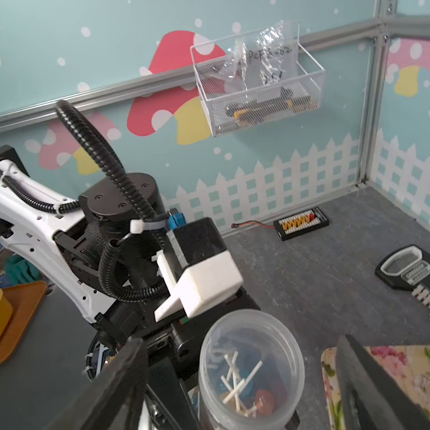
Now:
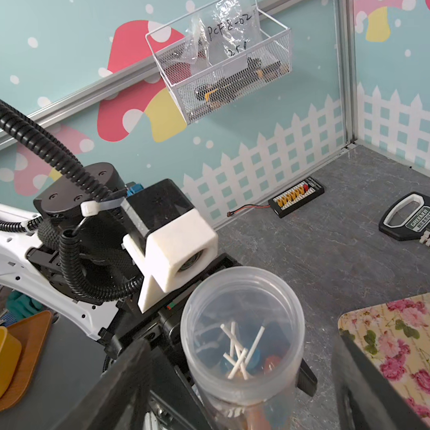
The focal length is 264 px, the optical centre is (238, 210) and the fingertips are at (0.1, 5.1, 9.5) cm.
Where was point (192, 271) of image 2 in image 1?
[213, 303]
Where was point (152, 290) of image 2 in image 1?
[173, 307]
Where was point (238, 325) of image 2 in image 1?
[238, 354]
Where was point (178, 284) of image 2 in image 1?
[200, 312]
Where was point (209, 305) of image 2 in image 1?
[222, 336]
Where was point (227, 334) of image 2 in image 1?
[228, 361]
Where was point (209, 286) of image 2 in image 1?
[228, 322]
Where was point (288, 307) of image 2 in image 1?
[292, 359]
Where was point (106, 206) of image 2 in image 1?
[150, 227]
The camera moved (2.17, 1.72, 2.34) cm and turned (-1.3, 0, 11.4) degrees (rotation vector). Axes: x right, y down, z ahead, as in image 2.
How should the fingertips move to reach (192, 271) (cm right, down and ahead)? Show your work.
Same point in image 1: (213, 303)
Lens distortion: small
Without the rotation = (213, 303) rotated by (1.3, 0, -11.4) degrees = (231, 299)
Parallax in x = 231 − 192 = 39 px
Pixels from centre = 231 − 238 = -7 px
Depth = (focal length × move right − pixels from centre × move ahead) ÷ parallax = (264 × 2.17 − (-7) × 2.34) ÷ 39 = (572.88 − (-16.38)) ÷ 39 = 589.26 ÷ 39 = 15.1 cm
Right of the camera ≈ -2.6 cm
Down from the camera ≈ 3.3 cm
Offset = (right, down, depth) − fingertips = (-2.6, 3.3, 15.1) − (0.1, 5.1, 9.5) = (-2.7, -1.8, 5.6) cm
If I closed now, would that point be between the fingertips? no
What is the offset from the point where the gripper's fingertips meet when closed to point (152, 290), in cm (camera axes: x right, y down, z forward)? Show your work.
Same point in image 1: (173, 307)
Lens distortion: small
Without the rotation = (173, 307) rotated by (1.3, 0, -11.4) degrees = (193, 311)
Parallax in x = 193 − 152 = 41 px
Pixels from centre = 193 − 238 = -45 px
Depth = (focal length × move right − pixels from centre × move ahead) ÷ parallax = (264 × 2.17 − (-45) × 2.34) ÷ 41 = (572.88 − (-105.3)) ÷ 41 = 678.18 ÷ 41 = 16.5 cm
Right of the camera ≈ -5.3 cm
Down from the camera ≈ 4.7 cm
Offset = (right, down, depth) − fingertips = (-5.3, 4.7, 16.5) − (0.1, 5.1, 9.5) = (-5.4, -0.4, 7.0) cm
If I closed now, would that point be between the fingertips? no
